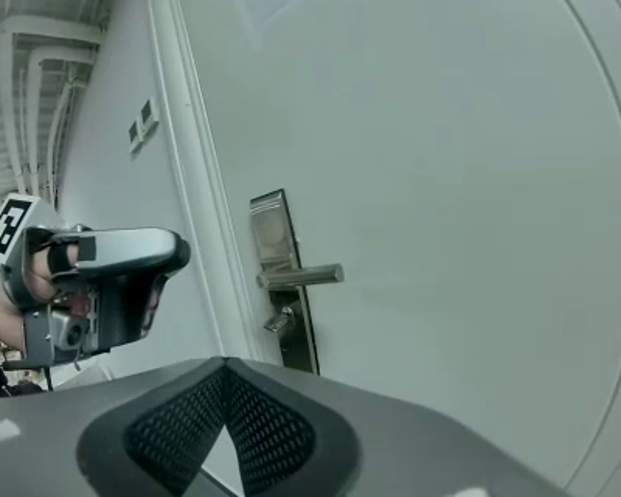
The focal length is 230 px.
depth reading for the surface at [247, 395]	8.1 cm.
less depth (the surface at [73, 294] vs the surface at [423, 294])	The surface at [73, 294].
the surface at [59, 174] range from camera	146.7 cm.
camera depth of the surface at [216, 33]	34.6 cm.
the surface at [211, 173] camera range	41.6 cm.
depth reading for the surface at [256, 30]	31.1 cm.
